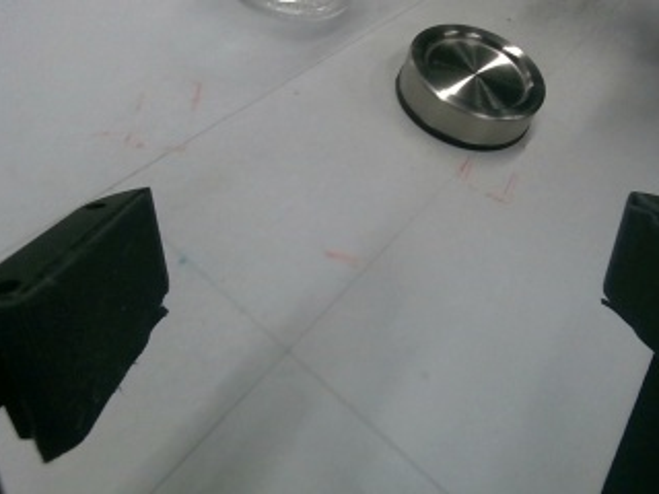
1. The surface at (x=577, y=101) is how far from the camera (centimetres)?
25.1
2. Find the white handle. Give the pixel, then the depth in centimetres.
Not in the image
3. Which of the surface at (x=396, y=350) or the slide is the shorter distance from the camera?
Not in the image
4. The surface at (x=386, y=295) — depth (centimetres)?
16.8
